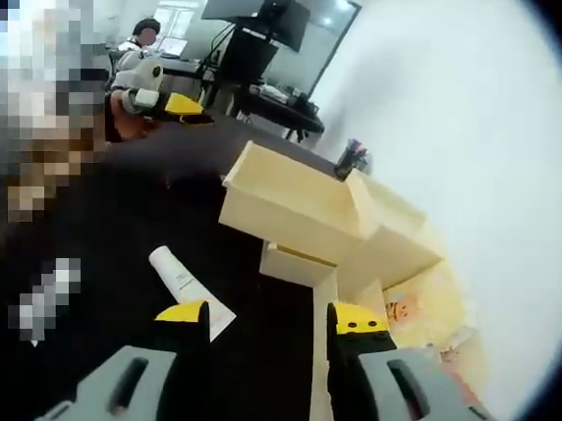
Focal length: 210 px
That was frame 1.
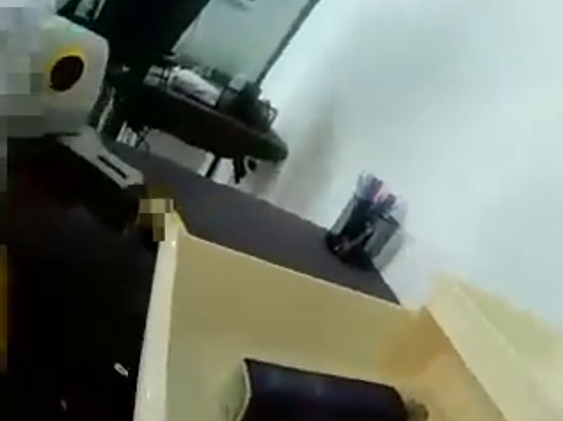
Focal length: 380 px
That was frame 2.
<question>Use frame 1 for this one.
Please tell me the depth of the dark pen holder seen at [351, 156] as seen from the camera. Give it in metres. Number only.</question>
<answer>0.673</answer>
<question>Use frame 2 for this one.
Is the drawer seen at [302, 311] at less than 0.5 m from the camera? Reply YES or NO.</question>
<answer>YES</answer>
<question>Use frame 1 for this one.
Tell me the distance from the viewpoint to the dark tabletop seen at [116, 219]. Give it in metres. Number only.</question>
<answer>0.217</answer>
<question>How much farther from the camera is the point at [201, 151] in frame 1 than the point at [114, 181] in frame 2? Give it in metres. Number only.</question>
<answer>0.215</answer>
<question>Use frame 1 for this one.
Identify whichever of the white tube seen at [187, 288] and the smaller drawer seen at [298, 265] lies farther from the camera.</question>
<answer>smaller drawer</answer>
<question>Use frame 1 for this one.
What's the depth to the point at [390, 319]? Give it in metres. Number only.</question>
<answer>0.231</answer>
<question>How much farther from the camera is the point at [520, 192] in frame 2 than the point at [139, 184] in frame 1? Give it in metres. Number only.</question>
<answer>0.170</answer>
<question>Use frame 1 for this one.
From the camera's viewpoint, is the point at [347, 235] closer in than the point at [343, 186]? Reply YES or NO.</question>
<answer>YES</answer>
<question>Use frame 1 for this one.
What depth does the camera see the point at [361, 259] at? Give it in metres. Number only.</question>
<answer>0.245</answer>
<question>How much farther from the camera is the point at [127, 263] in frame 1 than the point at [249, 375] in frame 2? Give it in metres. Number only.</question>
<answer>0.040</answer>
